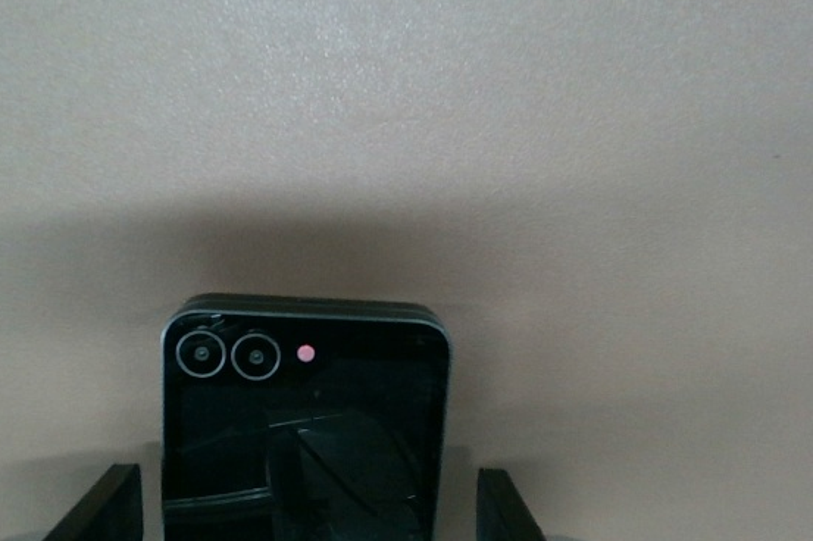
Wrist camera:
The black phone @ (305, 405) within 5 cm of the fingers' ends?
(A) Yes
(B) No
A

